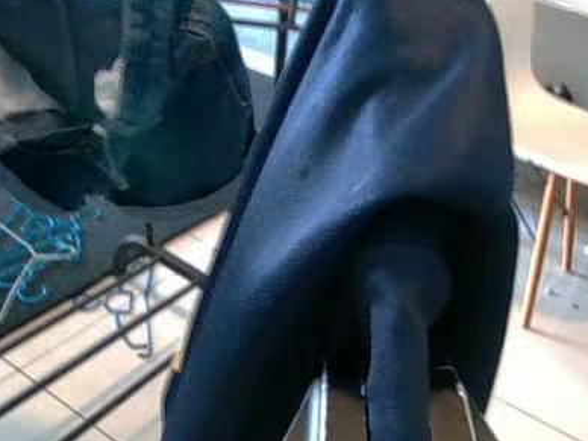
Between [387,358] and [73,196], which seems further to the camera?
[73,196]

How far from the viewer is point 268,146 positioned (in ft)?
0.447

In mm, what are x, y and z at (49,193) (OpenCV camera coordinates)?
(-269, -29, 705)

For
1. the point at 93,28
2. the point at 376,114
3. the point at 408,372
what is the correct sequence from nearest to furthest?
the point at 408,372
the point at 376,114
the point at 93,28

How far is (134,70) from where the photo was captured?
0.592m

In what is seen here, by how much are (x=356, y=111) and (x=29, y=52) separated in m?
0.634

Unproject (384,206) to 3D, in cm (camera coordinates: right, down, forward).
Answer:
(1.3, -0.2, 8.9)

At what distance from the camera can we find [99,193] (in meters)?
0.730

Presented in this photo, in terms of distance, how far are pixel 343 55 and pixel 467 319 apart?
54 millimetres

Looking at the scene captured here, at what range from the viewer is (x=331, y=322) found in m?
0.092

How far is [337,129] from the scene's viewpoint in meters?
0.110

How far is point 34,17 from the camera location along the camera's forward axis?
25.30 inches

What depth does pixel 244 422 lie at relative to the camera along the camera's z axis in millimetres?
96

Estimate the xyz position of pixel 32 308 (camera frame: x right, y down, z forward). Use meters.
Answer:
(-0.511, 0.174, 1.235)

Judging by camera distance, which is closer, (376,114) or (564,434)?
(376,114)

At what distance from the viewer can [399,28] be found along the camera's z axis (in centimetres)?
11.6

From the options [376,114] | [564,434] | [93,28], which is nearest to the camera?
[376,114]

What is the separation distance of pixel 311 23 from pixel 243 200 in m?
0.040

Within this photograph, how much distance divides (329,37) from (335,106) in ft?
0.067

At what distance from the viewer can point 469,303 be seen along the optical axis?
0.097 m

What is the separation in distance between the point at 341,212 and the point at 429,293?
18 millimetres

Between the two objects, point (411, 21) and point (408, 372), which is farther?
point (411, 21)

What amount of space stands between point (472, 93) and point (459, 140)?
0.56 inches
